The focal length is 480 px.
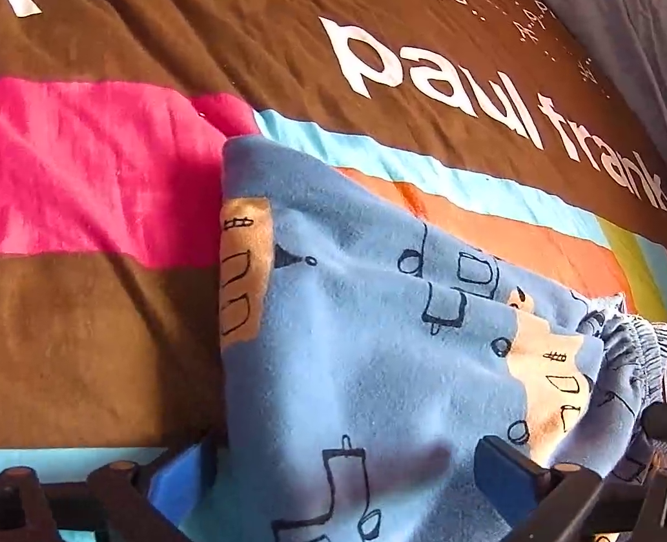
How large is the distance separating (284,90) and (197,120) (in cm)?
5.3

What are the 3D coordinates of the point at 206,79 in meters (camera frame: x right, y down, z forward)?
(-0.060, -0.092, 0.211)

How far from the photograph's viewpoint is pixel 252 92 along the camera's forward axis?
8.71 inches

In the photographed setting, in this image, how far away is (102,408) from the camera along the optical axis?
0.437 feet

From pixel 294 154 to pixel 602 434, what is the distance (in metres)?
0.164

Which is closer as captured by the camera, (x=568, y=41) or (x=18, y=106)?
(x=18, y=106)

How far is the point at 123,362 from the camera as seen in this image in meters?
0.143

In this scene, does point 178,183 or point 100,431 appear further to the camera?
point 178,183

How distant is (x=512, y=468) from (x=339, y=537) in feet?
0.171

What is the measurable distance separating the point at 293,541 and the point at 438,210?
0.576 ft

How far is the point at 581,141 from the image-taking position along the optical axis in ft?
1.226

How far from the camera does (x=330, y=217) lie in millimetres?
163

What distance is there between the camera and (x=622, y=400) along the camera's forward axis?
0.186 metres

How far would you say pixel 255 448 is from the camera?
0.416 ft

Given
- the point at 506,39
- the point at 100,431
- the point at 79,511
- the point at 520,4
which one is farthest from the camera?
the point at 520,4

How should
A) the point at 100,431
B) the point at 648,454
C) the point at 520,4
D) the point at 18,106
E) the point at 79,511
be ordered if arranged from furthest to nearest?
1. the point at 520,4
2. the point at 648,454
3. the point at 18,106
4. the point at 100,431
5. the point at 79,511

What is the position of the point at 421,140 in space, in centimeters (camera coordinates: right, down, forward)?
(4.9, -7.4, 26.2)

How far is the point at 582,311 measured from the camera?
0.195 meters

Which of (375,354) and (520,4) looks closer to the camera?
(375,354)

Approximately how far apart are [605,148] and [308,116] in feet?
1.044

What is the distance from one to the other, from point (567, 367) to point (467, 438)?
0.059m

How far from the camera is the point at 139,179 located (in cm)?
17.4

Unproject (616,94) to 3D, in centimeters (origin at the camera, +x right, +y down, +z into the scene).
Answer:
(34.2, -22.7, 48.9)
